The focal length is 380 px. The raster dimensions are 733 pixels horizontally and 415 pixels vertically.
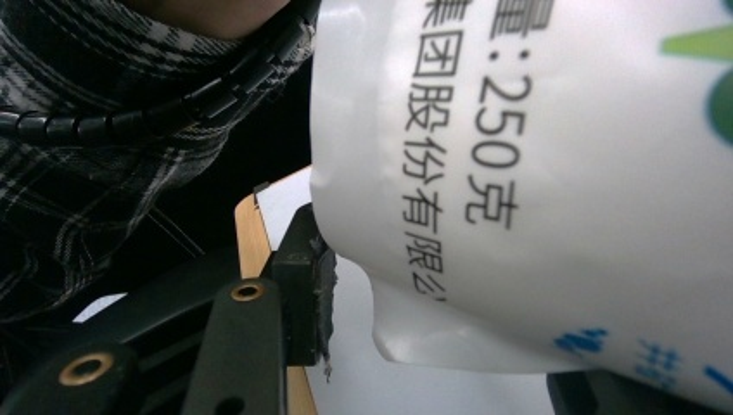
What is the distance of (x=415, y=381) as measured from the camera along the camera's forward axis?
0.617 ft

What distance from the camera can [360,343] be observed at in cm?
21.8

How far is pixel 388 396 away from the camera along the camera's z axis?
187 millimetres

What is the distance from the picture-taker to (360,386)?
0.20 meters

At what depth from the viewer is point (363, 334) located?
0.730 ft

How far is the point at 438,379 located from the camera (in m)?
0.18

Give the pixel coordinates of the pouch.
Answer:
(554,173)

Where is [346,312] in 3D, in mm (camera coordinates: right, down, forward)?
(-12, 66, 240)

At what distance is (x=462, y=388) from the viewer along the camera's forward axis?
0.18 meters

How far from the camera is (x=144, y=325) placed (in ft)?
1.21

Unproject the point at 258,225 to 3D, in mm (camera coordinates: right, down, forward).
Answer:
(-112, 18, 394)
